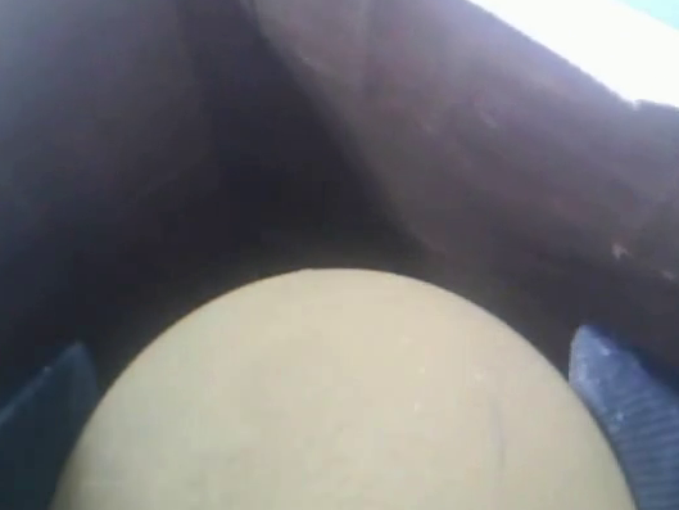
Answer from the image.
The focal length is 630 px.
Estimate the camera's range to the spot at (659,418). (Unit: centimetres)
Roughly 9.7 centimetres.
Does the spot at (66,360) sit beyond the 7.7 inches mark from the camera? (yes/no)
No
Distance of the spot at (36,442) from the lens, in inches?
Somewhere near 4.0 inches.
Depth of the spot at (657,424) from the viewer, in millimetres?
Somewhere near 98 millimetres.
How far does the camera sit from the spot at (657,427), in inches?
The spot at (657,427) sits about 3.9 inches away.
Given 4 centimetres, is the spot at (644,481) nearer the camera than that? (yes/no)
No
